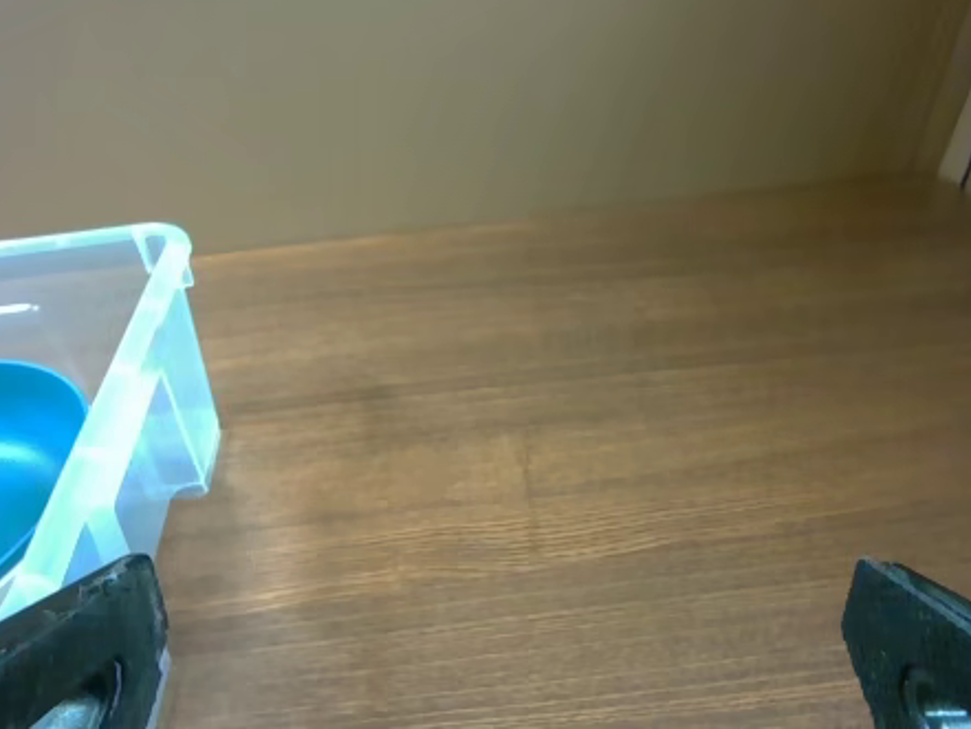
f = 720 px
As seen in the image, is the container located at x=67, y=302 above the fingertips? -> yes
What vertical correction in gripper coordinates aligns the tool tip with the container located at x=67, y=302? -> down 3.4 inches
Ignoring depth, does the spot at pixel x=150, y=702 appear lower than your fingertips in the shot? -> yes
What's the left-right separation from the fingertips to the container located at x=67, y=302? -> left 10.6 inches
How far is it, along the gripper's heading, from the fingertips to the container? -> roughly 12.3 inches
